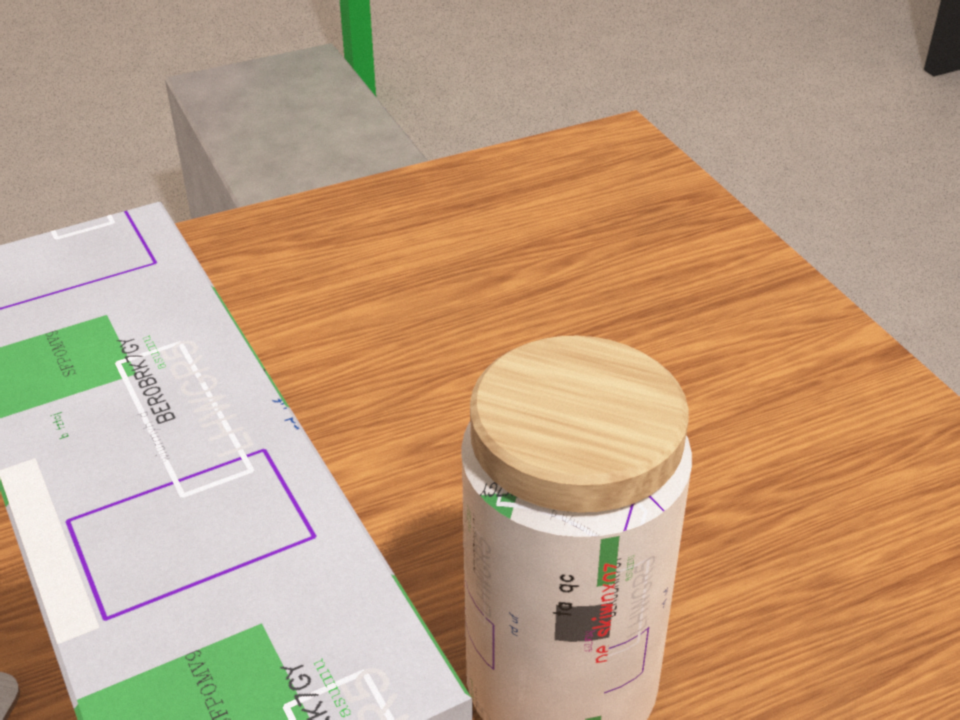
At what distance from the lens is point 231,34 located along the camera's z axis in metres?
2.892

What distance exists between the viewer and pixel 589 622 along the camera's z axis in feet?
1.223

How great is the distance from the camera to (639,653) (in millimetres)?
395

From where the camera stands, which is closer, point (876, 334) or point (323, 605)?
point (323, 605)

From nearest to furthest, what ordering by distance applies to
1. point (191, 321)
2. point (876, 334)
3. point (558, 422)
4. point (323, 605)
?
point (323, 605) < point (191, 321) < point (558, 422) < point (876, 334)

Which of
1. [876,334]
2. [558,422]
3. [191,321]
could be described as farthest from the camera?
[876,334]

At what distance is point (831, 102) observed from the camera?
2630mm

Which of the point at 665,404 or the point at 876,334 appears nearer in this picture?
the point at 665,404

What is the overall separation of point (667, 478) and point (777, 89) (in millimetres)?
2475

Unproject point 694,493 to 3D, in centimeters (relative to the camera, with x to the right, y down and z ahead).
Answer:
(9.1, 5.6, 52.2)

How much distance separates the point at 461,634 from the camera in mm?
468

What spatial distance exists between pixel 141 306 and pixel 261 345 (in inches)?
13.25

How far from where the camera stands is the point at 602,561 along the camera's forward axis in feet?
1.165

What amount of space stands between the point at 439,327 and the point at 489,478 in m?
0.255

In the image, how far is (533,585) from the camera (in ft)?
1.198

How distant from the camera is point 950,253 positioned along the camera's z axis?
2212mm

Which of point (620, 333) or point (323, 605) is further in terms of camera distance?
point (620, 333)

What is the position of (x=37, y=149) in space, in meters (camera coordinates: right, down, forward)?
(-0.896, -0.426, 2.504)

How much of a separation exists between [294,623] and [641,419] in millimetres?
174

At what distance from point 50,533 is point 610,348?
202 mm

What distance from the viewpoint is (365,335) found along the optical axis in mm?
603

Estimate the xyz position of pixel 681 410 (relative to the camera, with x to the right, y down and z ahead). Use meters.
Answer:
(0.058, 0.015, 0.357)

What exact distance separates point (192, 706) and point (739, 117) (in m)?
2.529
